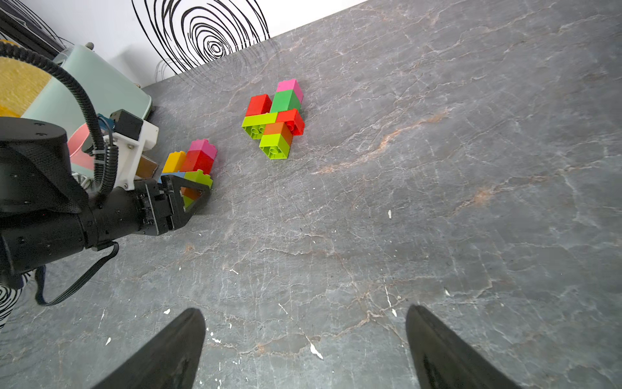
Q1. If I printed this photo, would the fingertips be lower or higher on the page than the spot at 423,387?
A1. Higher.

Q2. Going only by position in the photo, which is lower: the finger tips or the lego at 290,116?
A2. The finger tips.

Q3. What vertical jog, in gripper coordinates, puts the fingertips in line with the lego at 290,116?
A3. 4.1 centimetres up.

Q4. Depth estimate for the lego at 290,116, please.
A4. 31.1 centimetres.

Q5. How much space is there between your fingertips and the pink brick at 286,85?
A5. 32.5 centimetres.

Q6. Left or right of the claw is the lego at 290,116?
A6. Left.

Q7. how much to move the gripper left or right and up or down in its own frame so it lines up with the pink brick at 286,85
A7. 3.2 centimetres to the left, then 7.7 centimetres up.

